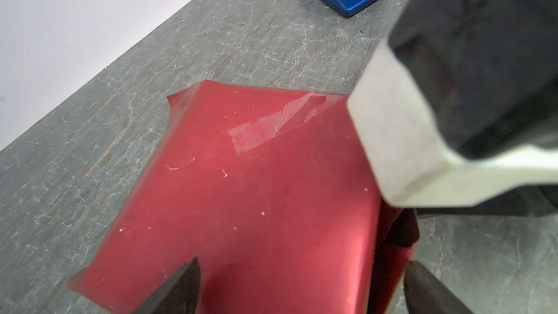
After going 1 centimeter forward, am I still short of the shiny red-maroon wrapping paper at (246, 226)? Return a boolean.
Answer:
true
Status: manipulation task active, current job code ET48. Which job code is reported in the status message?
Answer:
Job code ET48
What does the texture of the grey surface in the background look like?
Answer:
The grey surface has a streaked, mottled texture.
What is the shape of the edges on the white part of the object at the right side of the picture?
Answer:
The white part has rounded edges and corners.
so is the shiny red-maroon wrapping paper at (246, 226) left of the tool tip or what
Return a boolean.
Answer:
true
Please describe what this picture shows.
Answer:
The picture shows a glossy red item, resembling a folded sheet or packet, on a streaked grey surface, with a white and black object at the right, dark gripper tips at the bottom edge and part of a blue object at the top.
